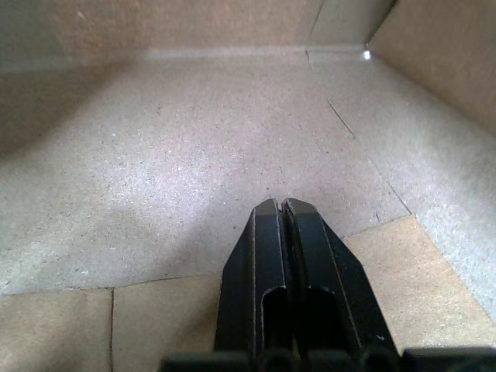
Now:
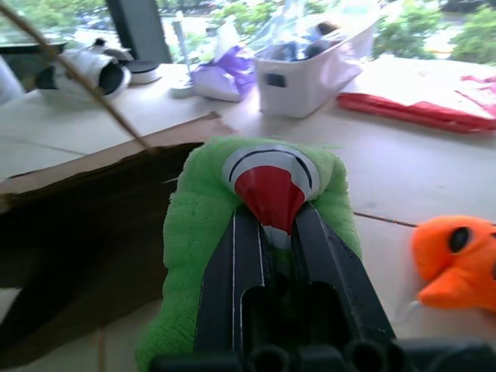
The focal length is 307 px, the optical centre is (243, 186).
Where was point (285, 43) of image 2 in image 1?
out of view
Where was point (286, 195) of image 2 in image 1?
moved
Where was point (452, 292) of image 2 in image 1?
out of view
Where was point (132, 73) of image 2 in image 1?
out of view
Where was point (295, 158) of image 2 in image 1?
moved
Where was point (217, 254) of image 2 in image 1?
on the gripper
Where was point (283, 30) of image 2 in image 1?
out of view
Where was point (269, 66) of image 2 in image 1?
out of view
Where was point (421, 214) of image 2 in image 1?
out of view
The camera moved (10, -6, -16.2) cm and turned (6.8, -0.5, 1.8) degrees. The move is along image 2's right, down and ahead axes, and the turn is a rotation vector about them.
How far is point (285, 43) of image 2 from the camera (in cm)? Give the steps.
Match in image 1: out of view, so can't triangulate
Depth by eye ≈ 44.9 cm
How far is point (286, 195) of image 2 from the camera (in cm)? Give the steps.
Match in image 1: it moved, so can't triangulate
Depth by eye ≈ 8.1 cm
